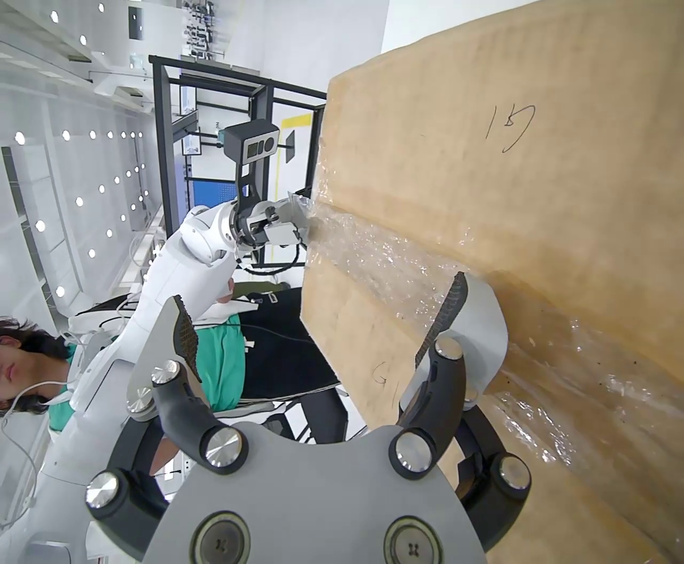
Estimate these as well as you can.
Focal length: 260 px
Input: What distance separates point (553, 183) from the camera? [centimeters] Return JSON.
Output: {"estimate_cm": 7.9}
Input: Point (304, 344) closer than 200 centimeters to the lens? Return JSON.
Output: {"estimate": true}
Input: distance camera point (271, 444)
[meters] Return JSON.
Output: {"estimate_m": 0.061}
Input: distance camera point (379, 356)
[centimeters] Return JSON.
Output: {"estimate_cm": 17.6}
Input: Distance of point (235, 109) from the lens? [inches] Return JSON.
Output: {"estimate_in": 139.7}
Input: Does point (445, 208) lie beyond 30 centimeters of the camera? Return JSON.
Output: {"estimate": false}
